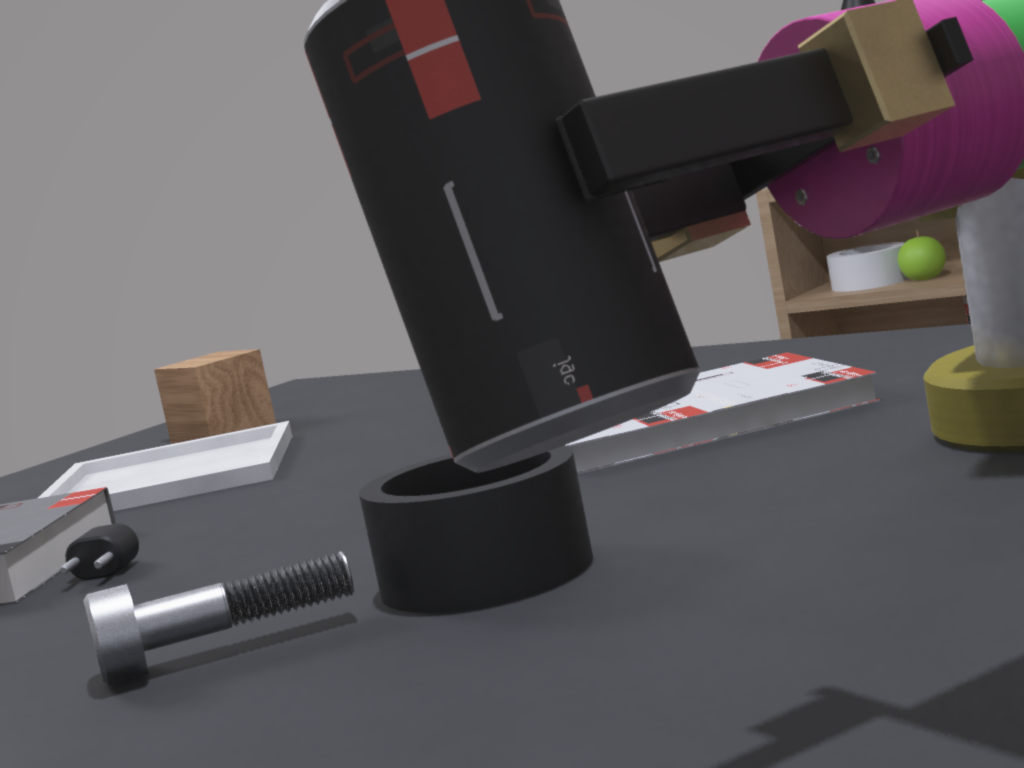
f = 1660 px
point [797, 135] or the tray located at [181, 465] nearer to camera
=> Point [797, 135].
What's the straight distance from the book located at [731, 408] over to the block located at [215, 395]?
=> 48.6 cm.
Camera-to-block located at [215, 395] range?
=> 126.3 cm.
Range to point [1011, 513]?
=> 67.3 cm.
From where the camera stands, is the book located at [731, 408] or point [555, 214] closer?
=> Point [555, 214].
